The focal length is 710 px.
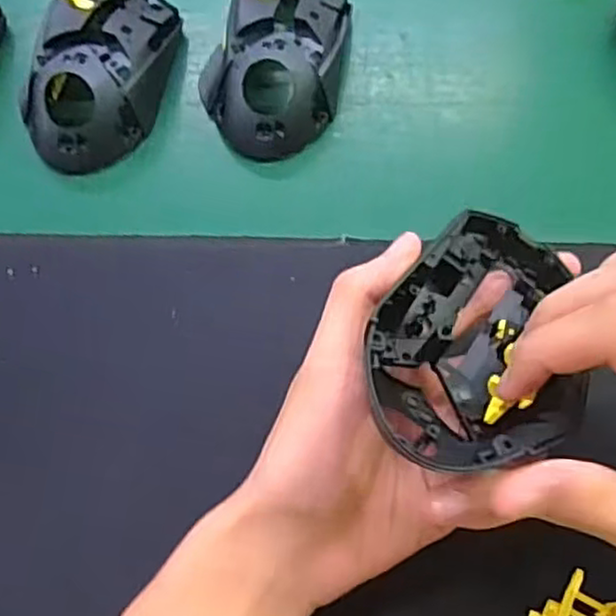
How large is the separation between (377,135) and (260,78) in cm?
7.1

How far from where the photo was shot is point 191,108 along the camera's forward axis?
1.406ft

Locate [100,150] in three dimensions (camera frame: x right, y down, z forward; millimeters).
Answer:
(-107, -77, 402)

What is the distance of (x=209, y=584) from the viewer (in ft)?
0.782

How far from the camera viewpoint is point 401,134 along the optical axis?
1.349ft

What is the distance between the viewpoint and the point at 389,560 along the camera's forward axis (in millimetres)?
257

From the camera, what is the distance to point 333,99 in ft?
1.348

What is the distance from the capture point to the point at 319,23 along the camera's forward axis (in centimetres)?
40.9

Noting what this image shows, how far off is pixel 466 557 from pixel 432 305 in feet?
0.383

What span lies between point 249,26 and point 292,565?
28.3 centimetres

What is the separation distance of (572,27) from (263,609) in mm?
373

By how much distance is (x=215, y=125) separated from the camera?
16.51 inches

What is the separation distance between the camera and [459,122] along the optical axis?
412 millimetres

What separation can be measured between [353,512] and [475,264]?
0.356ft

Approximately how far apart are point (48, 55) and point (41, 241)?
0.096 m

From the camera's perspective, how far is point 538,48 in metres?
0.436

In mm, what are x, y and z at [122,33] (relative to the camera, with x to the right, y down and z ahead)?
(-94, -136, 409)

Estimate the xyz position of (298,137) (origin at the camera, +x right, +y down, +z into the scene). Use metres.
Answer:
(-0.003, -0.086, 0.404)
